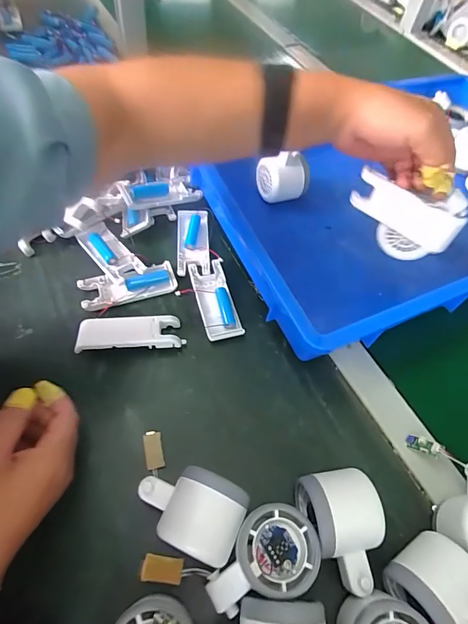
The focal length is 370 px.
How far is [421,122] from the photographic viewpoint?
293 millimetres

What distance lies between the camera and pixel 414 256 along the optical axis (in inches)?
15.34

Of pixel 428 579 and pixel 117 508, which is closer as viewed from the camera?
pixel 428 579

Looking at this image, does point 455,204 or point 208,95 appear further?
point 455,204

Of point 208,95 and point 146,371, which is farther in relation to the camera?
point 146,371

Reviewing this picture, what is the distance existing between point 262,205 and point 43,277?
0.963 ft

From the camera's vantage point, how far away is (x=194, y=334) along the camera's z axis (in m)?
0.410

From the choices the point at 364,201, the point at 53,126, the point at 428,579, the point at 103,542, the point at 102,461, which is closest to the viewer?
the point at 53,126

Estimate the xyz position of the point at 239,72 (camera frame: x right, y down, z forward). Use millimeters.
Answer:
(5, -183, 282)

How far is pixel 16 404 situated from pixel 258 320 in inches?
9.82

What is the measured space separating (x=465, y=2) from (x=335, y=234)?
831 millimetres

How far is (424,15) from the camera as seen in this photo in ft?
2.814

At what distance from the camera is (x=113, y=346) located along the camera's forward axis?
0.376 m

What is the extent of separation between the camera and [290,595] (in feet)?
0.823

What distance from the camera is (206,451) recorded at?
34.2cm

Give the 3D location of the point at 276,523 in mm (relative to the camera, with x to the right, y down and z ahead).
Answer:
(32, 158, 277)

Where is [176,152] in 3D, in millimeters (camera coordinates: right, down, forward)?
(-51, -139, 323)

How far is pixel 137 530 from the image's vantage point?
0.985 ft

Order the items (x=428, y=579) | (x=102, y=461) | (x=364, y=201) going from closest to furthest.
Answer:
(x=428, y=579), (x=102, y=461), (x=364, y=201)

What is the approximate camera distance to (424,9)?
0.845m

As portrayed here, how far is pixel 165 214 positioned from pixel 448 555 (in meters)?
0.459

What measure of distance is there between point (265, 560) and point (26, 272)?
38.8 cm

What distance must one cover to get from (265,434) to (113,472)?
142 mm
